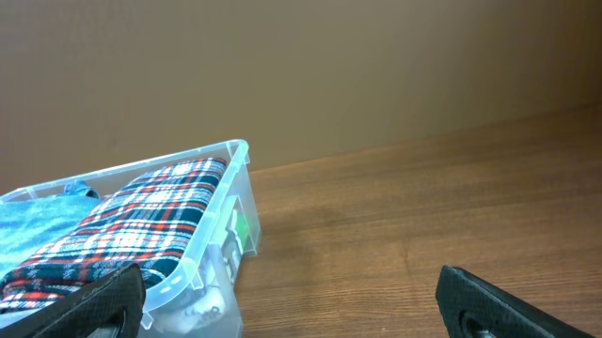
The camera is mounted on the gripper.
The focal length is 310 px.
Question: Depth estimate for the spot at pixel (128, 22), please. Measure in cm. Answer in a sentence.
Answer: The distance from the camera to the spot at pixel (128, 22) is 52.2 cm.

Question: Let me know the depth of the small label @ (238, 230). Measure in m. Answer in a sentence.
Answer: The distance from the camera to the small label @ (238, 230) is 0.343 m.

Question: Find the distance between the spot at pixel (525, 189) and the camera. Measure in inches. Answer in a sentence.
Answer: The spot at pixel (525, 189) has a depth from the camera of 15.5 in.

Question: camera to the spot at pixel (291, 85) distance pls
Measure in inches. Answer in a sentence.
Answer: The estimated depth of the spot at pixel (291, 85) from the camera is 22.4 in.

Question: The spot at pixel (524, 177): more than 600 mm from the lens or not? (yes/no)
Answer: No.

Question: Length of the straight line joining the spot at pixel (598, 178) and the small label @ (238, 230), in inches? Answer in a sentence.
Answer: The small label @ (238, 230) lies at a distance from the spot at pixel (598, 178) of about 17.6 in.

